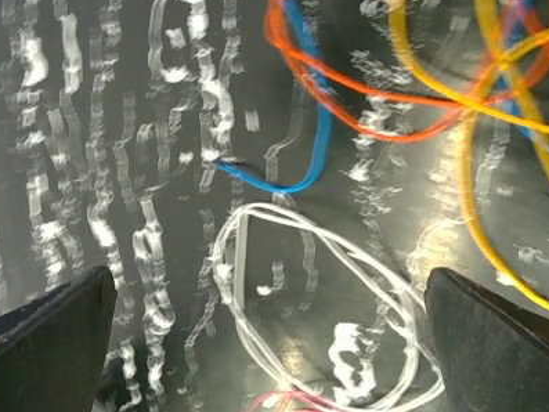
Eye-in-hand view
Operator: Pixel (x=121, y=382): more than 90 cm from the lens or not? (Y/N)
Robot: N
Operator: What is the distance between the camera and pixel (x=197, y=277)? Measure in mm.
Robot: 343 mm
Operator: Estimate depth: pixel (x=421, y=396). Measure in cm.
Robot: 25.6 cm
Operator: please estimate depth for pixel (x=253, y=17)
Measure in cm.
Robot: 26.3 cm
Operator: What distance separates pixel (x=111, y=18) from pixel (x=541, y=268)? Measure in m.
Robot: 0.277 m
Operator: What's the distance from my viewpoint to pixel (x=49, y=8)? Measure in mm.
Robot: 375 mm
